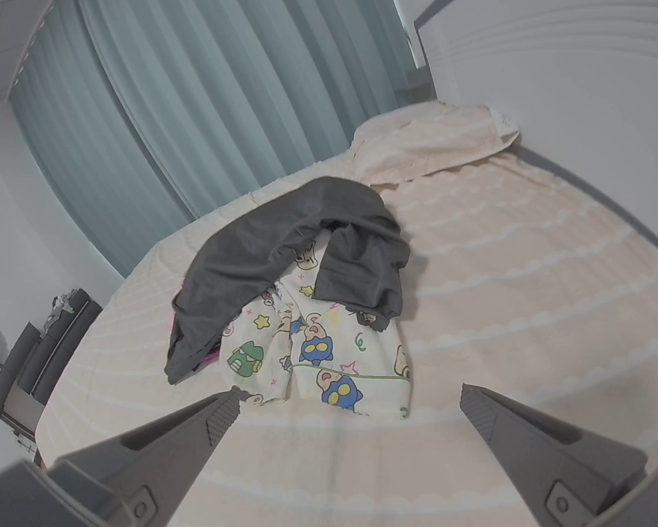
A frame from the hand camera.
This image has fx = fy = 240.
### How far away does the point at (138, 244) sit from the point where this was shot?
approximately 190.1 cm

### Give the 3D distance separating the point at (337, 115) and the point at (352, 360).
approximately 137.7 cm

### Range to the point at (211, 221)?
approximately 112.2 cm

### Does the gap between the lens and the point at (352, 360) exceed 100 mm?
yep

